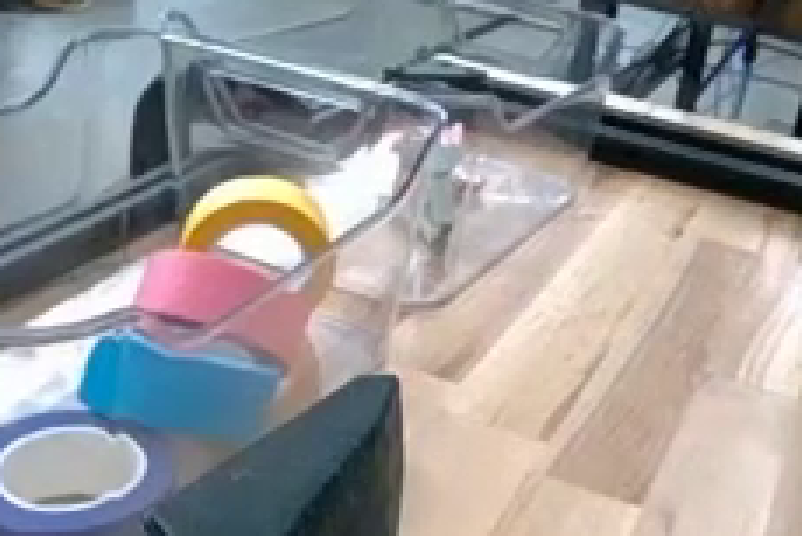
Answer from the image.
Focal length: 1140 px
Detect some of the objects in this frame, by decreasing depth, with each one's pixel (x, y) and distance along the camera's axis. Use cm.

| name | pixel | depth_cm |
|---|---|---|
| yellow tape roll | [260, 201] | 45.9 |
| pink tape roll | [187, 289] | 39.7 |
| teal plastic object | [134, 380] | 36.4 |

